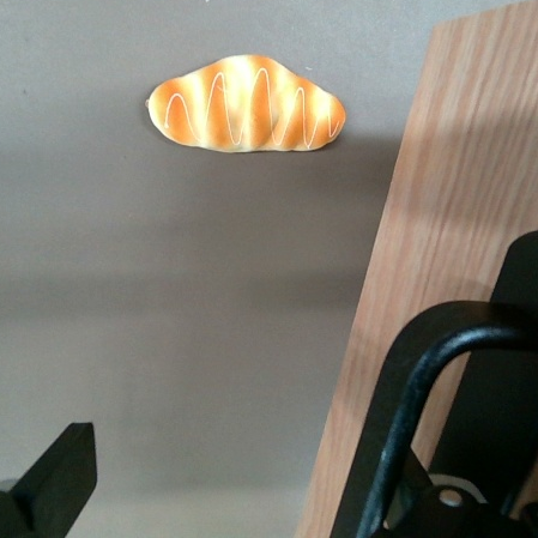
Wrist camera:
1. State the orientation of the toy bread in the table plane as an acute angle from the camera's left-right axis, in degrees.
2
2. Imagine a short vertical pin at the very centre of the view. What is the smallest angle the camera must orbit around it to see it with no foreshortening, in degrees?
66
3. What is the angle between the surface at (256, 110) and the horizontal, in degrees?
6
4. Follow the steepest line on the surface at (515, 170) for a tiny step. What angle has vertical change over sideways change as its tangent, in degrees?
83
